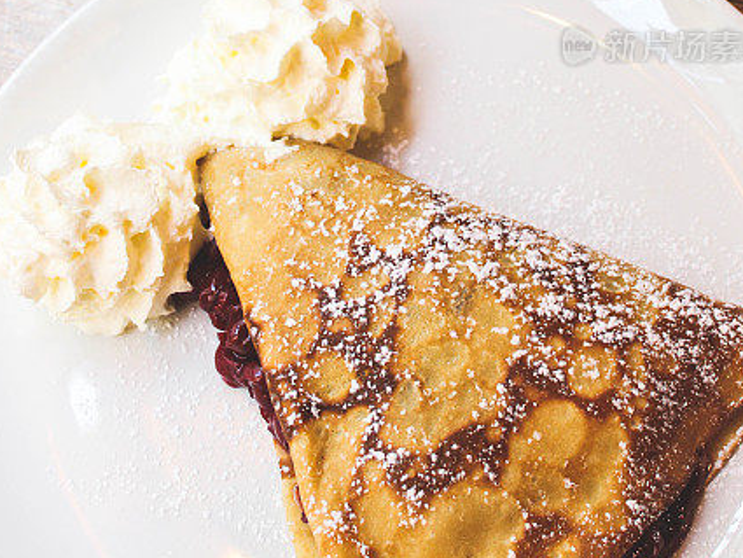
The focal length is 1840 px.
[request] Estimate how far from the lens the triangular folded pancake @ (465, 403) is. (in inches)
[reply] 17.5 in
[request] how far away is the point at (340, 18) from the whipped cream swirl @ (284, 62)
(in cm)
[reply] 2.2 cm
